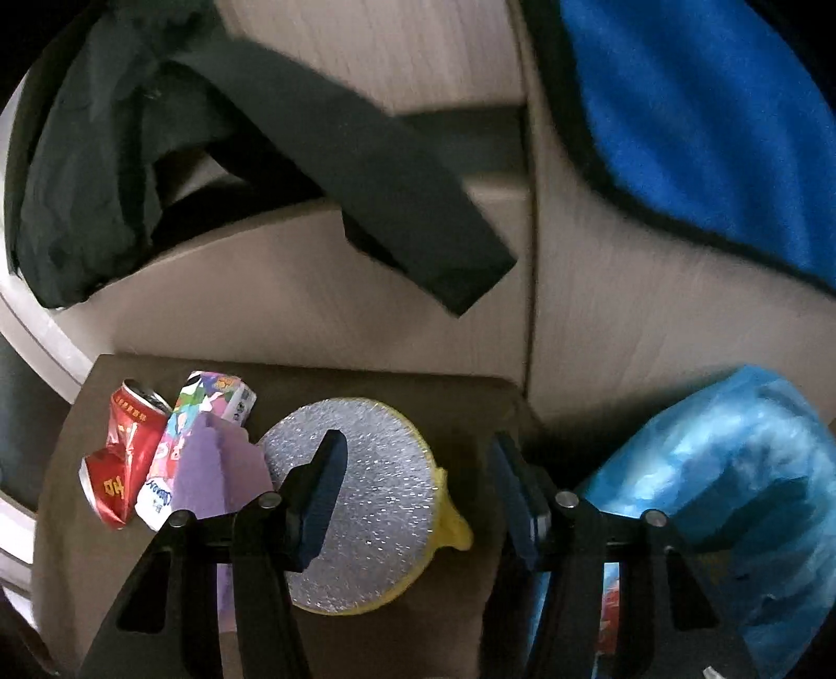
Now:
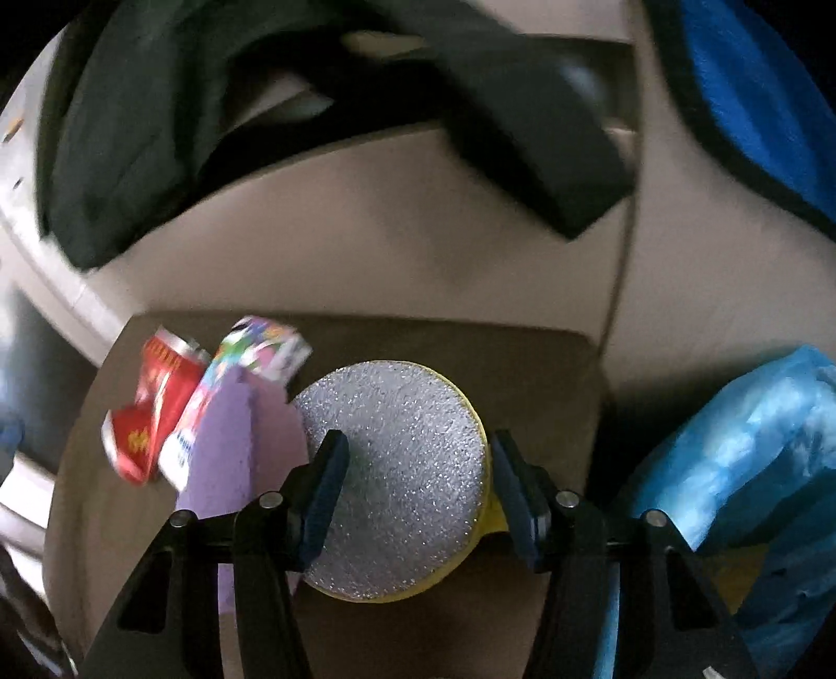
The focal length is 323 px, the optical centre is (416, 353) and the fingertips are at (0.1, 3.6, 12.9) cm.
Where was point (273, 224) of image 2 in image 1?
[215, 286]
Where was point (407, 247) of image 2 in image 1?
[331, 310]
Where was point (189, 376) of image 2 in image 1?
[154, 426]
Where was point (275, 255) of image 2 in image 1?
[220, 313]
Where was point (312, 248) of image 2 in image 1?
[250, 308]
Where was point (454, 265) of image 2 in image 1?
[374, 326]
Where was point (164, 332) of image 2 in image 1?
[129, 384]
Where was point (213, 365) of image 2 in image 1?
[174, 416]
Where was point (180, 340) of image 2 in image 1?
[143, 393]
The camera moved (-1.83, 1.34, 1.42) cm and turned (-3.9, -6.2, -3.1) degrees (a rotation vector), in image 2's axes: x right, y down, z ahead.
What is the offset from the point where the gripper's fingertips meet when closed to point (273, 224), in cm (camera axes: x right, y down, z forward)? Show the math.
In image 1: (215, 286)
Lens distortion: too large to triangulate
Estimated depth ≈ 14.6 cm
Right of the camera ≈ -7.4 cm
Down from the camera ≈ -6.7 cm
From the fingertips = (right, down, depth) - fingertips = (-7.4, -6.7, 14.6) - (0.1, 3.6, 12.9) = (-7.5, -10.3, 1.7) cm
Would the fingertips close on that exact spot? no
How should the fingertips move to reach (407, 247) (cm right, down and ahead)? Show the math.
In image 1: (331, 310)
Lens distortion: small
With the camera's turn undone = (331, 310) rotated by (3.9, 6.2, 3.1) degrees = (370, 285)
Disparity in y = 285 - 247 = 38 px
Pixels from centre = 285 - 353 = -68 px
Depth = (focal length × move down - pixels from centre × move ahead) / disparity = (323 × 1.34 - (-68) × 1.42) / 38 = (432.82 - (-96.56)) / 38 = 529.38 / 38 = 13.9 cm
Right of the camera ≈ -0.4 cm
Down from the camera ≈ -4.8 cm
From the fingertips = (right, down, depth) - fingertips = (-0.4, -4.8, 13.9) - (0.1, 3.6, 12.9) = (-0.5, -8.4, 1.0) cm
Would the fingertips close on that exact spot? no
